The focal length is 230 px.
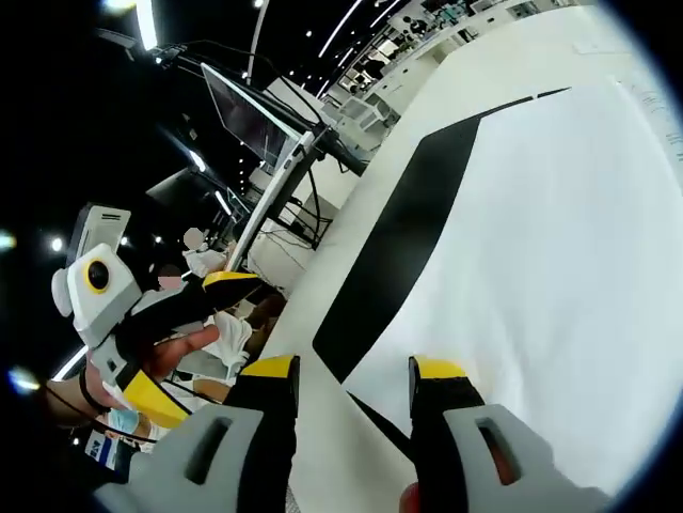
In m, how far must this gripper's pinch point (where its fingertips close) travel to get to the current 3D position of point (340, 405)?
0.06

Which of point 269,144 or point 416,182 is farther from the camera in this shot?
point 269,144

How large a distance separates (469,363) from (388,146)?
0.41 meters

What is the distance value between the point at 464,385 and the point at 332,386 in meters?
0.13

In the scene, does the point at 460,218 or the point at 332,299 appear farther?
the point at 332,299

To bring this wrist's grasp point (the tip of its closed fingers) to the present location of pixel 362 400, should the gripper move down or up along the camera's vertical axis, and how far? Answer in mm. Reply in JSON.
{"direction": "down", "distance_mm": 34}

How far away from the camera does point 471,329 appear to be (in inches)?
4.00

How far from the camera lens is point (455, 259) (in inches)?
5.41

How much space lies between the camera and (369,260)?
0.23 meters

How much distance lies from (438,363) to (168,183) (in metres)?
1.75

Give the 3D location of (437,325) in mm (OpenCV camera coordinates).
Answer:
(51, 38, 122)

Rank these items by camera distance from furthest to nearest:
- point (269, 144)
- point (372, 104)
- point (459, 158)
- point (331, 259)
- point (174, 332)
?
point (372, 104), point (269, 144), point (331, 259), point (459, 158), point (174, 332)

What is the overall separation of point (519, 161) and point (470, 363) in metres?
0.14

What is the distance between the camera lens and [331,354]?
0.20 meters

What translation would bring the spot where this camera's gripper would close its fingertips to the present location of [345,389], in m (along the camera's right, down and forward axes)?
(-0.008, 0.038, 0.030)

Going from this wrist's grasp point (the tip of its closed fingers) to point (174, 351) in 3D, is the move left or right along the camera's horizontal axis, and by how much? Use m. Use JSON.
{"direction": "left", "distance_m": 0.154}

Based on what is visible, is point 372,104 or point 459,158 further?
point 372,104

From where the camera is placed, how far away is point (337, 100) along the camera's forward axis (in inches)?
162.18

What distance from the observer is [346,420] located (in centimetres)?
13.6

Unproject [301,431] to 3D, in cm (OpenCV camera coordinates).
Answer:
(-4.6, 16.1, 16.6)

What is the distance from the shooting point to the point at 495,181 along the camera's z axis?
0.444ft

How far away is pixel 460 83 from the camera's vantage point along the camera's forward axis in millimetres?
290

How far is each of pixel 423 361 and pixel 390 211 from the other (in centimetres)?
18.9

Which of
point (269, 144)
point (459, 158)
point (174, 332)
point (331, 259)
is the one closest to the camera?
point (174, 332)

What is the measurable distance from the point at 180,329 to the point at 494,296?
8.93 inches

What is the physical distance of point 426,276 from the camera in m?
0.15

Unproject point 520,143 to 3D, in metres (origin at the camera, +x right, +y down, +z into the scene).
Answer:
(0.137, -0.094, 0.124)
